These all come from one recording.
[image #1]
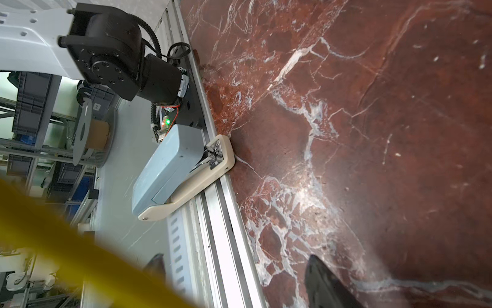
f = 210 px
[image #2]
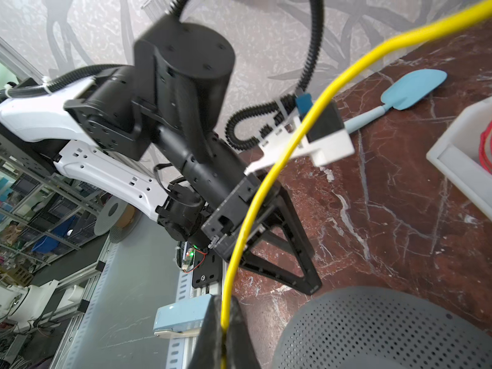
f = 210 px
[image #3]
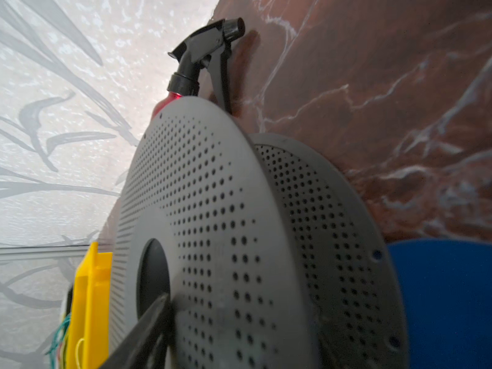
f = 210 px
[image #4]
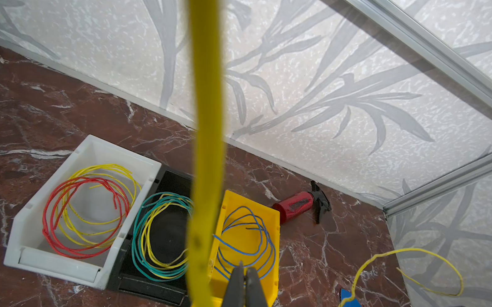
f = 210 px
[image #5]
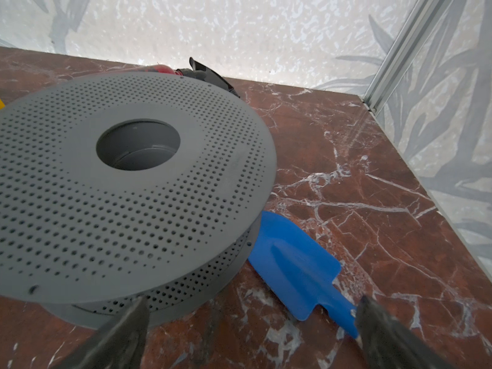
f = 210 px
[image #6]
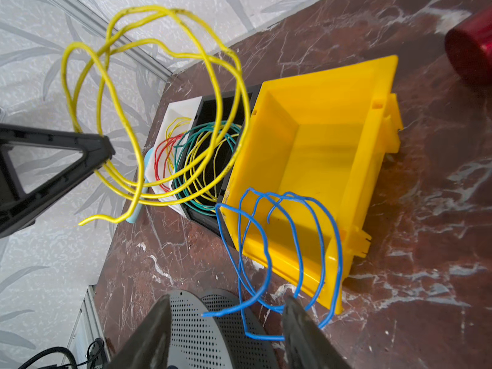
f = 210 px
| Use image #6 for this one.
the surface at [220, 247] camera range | 31.6 cm |
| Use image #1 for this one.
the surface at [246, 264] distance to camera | 18.7 cm |
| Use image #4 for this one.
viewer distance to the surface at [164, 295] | 30.0 cm |
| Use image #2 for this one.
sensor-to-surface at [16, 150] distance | 25.5 cm |
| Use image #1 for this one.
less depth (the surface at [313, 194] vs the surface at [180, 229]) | the surface at [313, 194] |
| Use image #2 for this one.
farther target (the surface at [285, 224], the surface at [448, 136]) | the surface at [448, 136] |
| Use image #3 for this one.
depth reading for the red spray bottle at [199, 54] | 19.2 cm |
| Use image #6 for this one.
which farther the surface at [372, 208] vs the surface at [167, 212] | the surface at [167, 212] |
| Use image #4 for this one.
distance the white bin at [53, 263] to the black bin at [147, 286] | 12.1 cm |
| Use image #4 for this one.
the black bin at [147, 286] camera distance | 29.4 cm |
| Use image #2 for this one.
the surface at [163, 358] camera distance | 35.9 cm |
